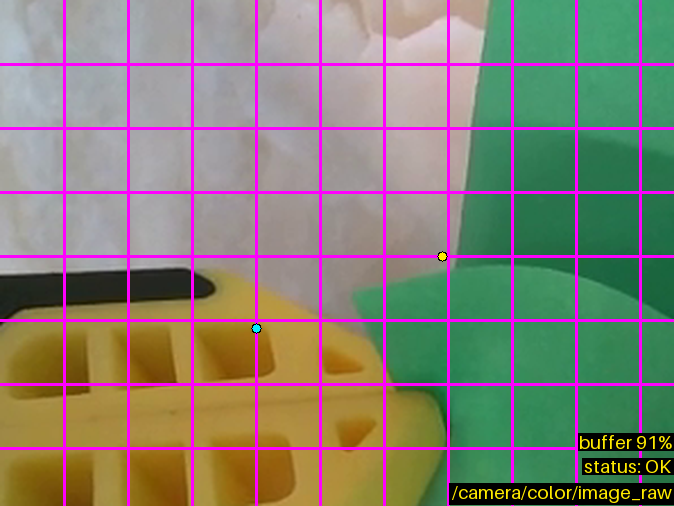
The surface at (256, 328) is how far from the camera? I'd say 0.129 metres.
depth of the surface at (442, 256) It's 0.143 metres away.
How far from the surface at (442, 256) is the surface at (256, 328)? It's about 0.033 metres.
